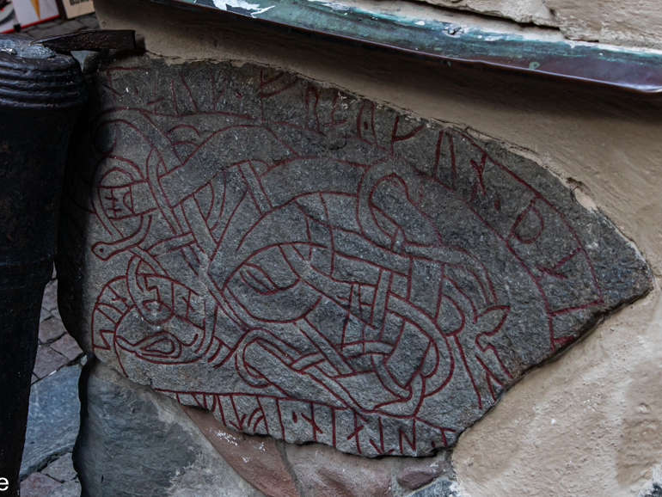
How long is the gray stone surface at pixel (320, 259) at its longest point?
Answer:
1.06 m
Looking at this photo, what's the depth of the gray stone surface at pixel (320, 259)?
Answer:
2.02 m
